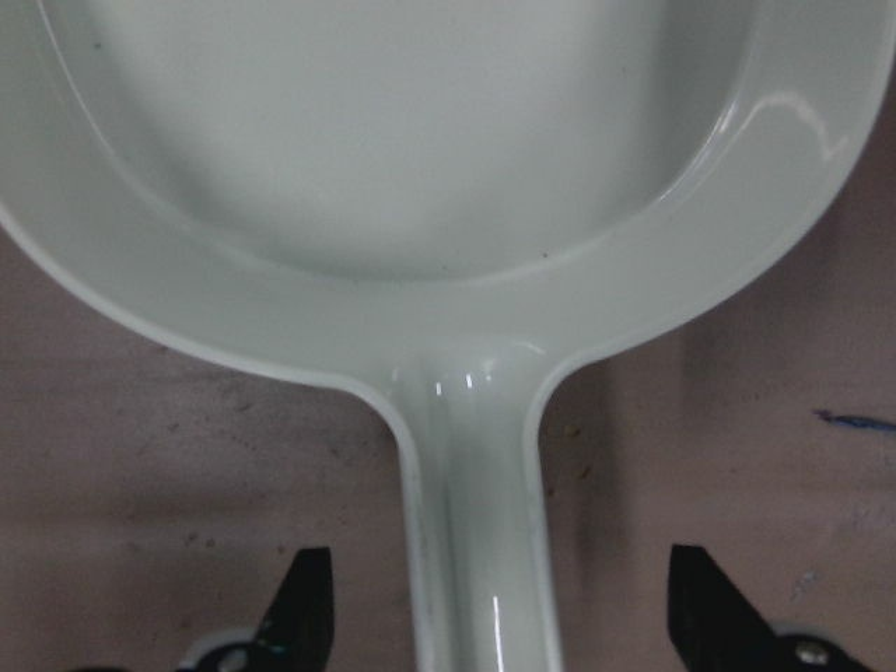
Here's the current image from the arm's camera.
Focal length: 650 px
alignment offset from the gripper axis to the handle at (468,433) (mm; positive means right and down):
-8, -40
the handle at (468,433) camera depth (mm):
137
